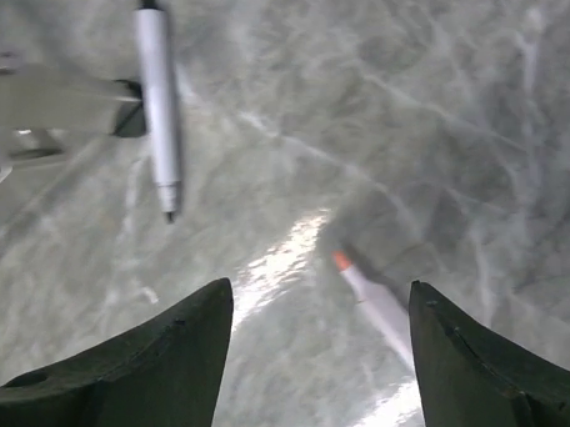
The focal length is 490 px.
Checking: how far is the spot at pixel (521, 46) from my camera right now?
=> about 15.9 centimeters
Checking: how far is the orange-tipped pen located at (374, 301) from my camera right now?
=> about 18.6 centimeters
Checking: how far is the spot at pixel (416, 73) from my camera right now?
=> about 17.2 centimeters
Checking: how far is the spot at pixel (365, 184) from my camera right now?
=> about 18.3 centimeters
